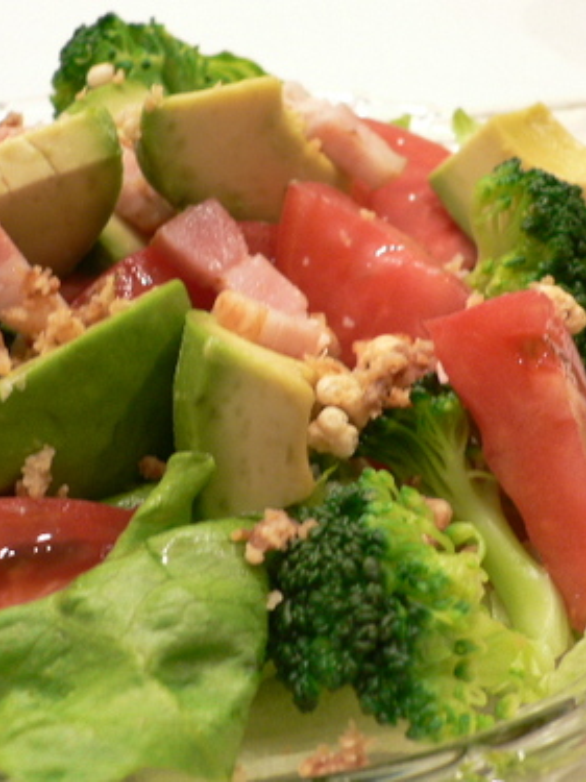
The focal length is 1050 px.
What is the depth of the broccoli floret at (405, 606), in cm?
18.1
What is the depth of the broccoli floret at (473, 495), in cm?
19.7
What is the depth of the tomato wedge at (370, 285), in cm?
22.8
